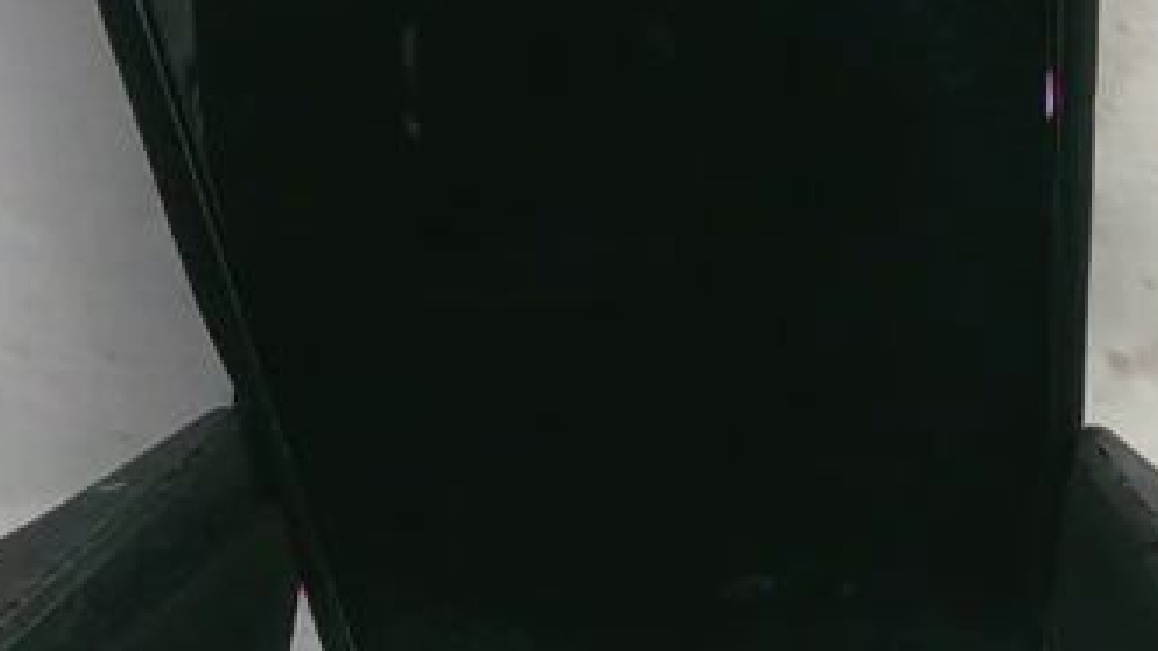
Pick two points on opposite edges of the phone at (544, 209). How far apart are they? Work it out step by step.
Real span ≈ 7.4 cm
Endpoints: (182, 246), (1087, 156)
Span in pixels = sqrt((1087 - 182)^2 + (246 - 156)^2) = 909 px
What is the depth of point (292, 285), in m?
0.123
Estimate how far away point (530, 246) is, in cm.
12.3
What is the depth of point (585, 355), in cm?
12.8
